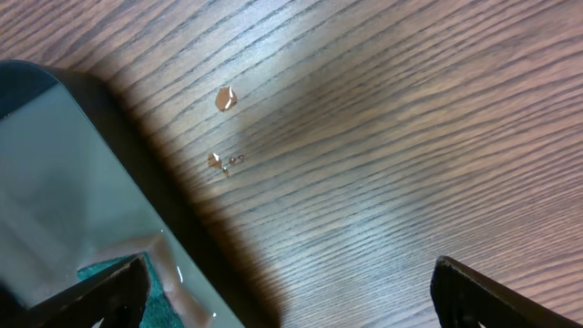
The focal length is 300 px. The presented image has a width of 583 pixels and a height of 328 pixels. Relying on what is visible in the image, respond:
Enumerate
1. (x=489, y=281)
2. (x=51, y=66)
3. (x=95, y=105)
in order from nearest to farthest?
(x=489, y=281), (x=95, y=105), (x=51, y=66)

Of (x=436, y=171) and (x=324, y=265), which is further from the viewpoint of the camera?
(x=324, y=265)

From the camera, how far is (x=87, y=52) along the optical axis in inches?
6.90

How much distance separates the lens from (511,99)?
0.584 ft

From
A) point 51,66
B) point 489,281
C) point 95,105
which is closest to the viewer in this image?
point 489,281

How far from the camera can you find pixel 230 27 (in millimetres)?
169

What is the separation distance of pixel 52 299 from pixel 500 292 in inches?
3.99

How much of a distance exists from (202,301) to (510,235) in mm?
236

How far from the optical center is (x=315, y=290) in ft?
0.753

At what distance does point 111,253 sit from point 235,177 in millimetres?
116

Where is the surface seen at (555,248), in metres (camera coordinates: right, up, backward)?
(0.193, -0.062, -0.213)

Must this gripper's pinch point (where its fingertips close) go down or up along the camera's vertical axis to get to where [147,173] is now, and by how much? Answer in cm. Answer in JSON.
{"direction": "up", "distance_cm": 2.8}

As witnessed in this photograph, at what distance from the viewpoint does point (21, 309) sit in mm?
237

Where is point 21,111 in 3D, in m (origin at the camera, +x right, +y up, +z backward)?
(-0.169, 0.032, -0.185)

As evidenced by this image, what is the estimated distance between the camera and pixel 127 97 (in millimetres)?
184

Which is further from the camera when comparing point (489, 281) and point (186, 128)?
point (186, 128)

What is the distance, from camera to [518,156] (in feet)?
0.623

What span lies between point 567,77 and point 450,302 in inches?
6.83

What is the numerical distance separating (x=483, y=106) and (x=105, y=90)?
23.1 cm

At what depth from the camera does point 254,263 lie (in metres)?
0.222

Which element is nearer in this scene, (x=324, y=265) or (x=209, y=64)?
(x=209, y=64)

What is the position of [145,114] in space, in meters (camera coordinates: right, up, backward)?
(-0.091, 0.031, -0.187)

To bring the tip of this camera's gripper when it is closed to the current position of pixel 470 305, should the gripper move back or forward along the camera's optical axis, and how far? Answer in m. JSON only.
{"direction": "back", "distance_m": 0.019}

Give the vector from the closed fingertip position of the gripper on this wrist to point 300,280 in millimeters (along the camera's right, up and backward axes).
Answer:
(9, -55, -132)

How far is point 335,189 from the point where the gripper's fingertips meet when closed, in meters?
0.112

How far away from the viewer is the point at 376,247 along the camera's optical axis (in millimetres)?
215

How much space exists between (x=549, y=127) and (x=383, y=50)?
0.117 m
